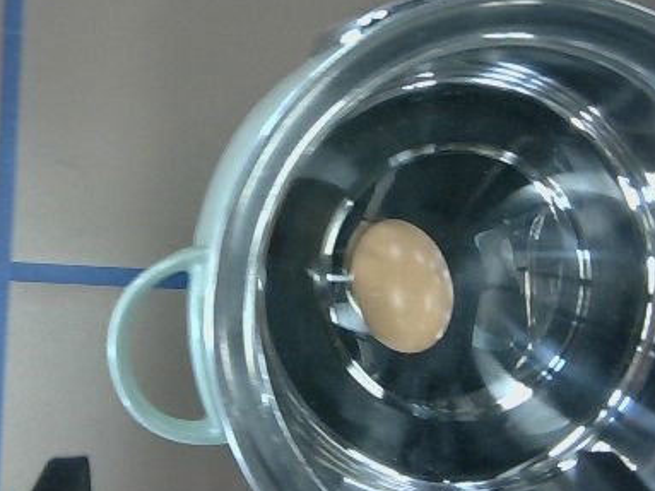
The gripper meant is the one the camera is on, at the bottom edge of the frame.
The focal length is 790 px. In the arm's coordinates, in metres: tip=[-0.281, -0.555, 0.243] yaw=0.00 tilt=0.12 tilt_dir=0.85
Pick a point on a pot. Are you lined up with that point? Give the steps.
Pot: pixel (248, 365)
Spot straight below the gripper: (272, 341)
Gap right in the picture ≈ -0.009 m
Gap up in the picture ≈ -0.006 m
Picture right, in the arm's axes = (cos(yaw), sin(yaw)) = (cos(0.00), sin(0.00)) = (1.000, 0.000)
Picture up, in the arm's axes = (-sin(yaw), cos(yaw)) = (0.000, 1.000)
Move = gap right × picture right + gap up × picture up = -0.009 × (1.000, 0.000) + (-0.006) × (0.000, 1.000) = (-0.009, -0.006) m
New position = tip + move = (-0.281, -0.555) + (-0.009, -0.006) = (-0.290, -0.561) m
Length of the move = √((-0.009)² + (-0.006)²) = 0.011 m
Lined up (within 0.02 m)? 0.011 < 0.02, so yes
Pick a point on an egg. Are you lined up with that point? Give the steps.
Egg: pixel (401, 284)
Spot straight below the gripper: (272, 341)
Gap right in the picture ≈ 0.059 m
Gap up in the picture ≈ 0.013 m
Picture right, in the arm's axes = (cos(yaw), sin(yaw)) = (cos(0.00), sin(0.00)) = (1.000, 0.000)
Picture up, in the arm's axes = (-sin(yaw), cos(yaw)) = (0.000, 1.000)
Move = gap right × picture right + gap up × picture up = 0.059 × (1.000, 0.000) + 0.013 × (0.000, 1.000) = (0.059, 0.013) m
New position = tip + move = (-0.281, -0.555) + (0.059, 0.013) = (-0.222, -0.542) m
Length of the move = √(0.059² + 0.013²) = 0.060 m
Lined up (within 0.02 m)? 0.060 ≥ 0.02, so no
